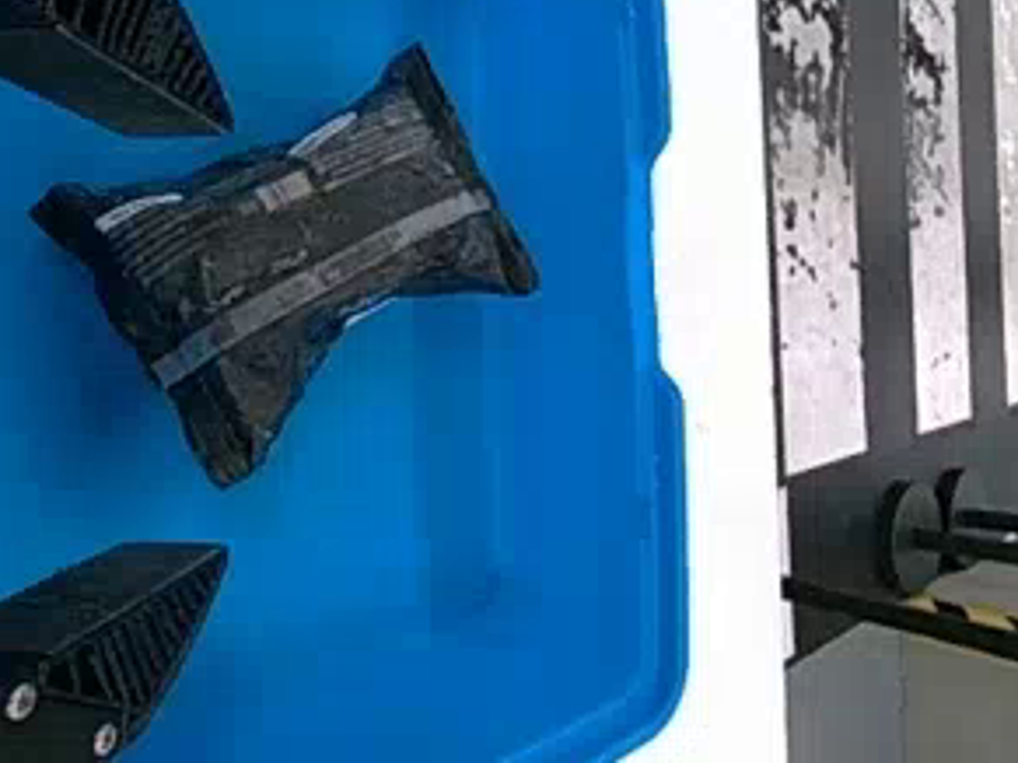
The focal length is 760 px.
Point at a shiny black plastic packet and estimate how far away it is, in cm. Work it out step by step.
Position in the image: (250, 253)
Edges: (133, 344), (461, 129)
Apparent size = √((461 - 133)² + (344 - 129)²) = 392 px
Physical size ≈ 11.3 cm
Depth = focal length × physical size / apparent size = 760 × 11.3 / 392 = 21.9 cm
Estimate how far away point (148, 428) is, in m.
0.224
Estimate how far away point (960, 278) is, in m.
2.467
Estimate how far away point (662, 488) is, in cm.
26.3
